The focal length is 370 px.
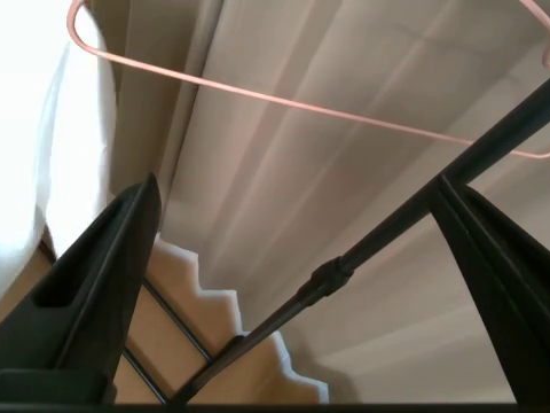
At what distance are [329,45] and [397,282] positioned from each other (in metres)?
0.43

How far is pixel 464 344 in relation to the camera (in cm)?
64.4

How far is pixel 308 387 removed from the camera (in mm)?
1131

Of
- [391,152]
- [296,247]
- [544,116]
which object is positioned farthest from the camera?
[296,247]

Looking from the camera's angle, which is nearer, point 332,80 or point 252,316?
point 332,80

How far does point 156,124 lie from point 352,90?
1.797 feet

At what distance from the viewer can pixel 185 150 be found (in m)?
0.88

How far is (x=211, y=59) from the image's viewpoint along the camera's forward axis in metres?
0.67

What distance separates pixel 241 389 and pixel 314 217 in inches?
24.84

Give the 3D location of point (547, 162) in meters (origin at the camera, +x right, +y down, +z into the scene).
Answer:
(0.317, -0.052, 0.433)

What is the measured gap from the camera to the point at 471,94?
440 mm

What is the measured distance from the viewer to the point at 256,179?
767mm

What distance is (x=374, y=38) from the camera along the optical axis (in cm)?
49.4

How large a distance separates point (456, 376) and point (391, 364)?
0.477ft

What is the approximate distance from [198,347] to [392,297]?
631 millimetres

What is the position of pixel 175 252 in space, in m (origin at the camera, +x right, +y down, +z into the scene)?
(-0.332, 0.154, 1.230)

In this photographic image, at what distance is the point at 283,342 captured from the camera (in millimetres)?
1151

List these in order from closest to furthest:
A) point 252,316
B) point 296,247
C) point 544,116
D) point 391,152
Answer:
point 544,116, point 391,152, point 296,247, point 252,316

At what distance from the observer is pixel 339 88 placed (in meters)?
0.57

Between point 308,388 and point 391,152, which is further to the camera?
point 308,388

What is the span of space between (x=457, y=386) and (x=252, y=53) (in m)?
0.72

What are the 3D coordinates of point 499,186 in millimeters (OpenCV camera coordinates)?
(291, -26, 484)

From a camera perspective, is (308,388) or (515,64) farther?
(308,388)
